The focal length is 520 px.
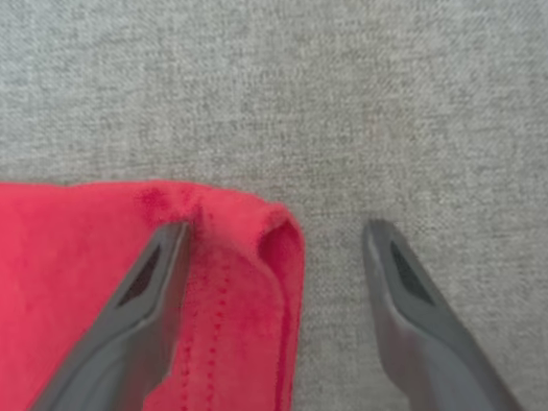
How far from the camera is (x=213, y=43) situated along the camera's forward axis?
0.103 meters

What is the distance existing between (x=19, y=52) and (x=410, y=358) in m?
0.097

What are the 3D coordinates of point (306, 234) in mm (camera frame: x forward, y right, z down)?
(99, 6, 5)

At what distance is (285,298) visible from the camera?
0.320 feet

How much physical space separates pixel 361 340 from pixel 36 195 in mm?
69

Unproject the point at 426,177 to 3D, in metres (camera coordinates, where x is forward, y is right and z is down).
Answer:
(0.097, 0.029, -0.005)

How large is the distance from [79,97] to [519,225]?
0.297ft

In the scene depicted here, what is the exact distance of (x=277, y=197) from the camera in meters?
0.100

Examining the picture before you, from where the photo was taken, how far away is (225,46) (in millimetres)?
102

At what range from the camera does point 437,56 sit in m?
0.097

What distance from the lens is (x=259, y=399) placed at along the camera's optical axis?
0.098 m

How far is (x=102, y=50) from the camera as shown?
0.105 meters

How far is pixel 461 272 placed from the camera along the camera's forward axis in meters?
0.096

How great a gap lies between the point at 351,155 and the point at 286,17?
0.102 ft

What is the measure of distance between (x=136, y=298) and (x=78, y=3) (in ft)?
0.213

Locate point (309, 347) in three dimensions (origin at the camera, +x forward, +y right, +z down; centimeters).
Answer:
(9.9, 0.7, 2.7)

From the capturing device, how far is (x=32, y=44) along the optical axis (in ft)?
0.352

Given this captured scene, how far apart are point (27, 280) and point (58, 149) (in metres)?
0.027
